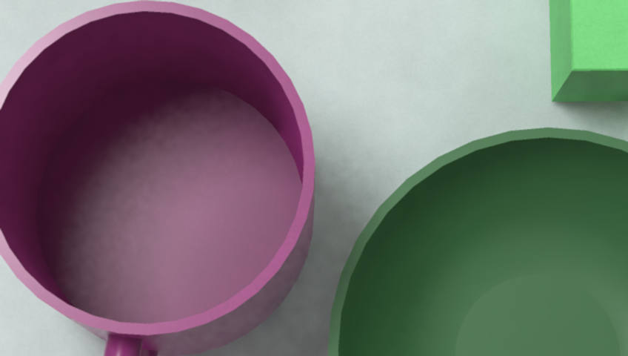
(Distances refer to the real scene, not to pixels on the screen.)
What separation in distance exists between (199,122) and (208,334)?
3.65 inches

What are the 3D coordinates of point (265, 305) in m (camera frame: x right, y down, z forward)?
(-0.014, 0.038, 0.579)

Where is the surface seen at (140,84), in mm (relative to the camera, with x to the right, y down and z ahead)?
(-55, -30, 629)

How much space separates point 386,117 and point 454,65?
0.091ft

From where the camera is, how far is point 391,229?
1.951ft

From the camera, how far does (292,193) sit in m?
0.623

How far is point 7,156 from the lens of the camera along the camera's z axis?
1.833ft

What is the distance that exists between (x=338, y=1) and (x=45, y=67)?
0.405ft

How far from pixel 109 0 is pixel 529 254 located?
0.158 m

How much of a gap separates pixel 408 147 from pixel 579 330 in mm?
79

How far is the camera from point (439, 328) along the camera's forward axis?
617 millimetres

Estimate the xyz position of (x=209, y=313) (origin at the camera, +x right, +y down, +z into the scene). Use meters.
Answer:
(-0.028, 0.036, 0.523)

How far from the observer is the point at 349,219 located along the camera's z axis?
2.055 ft

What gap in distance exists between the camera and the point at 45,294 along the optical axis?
523 millimetres

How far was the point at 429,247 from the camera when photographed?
61.1 centimetres

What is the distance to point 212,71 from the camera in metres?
0.604

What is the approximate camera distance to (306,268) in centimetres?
62.4

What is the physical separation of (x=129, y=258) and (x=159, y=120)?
0.045m
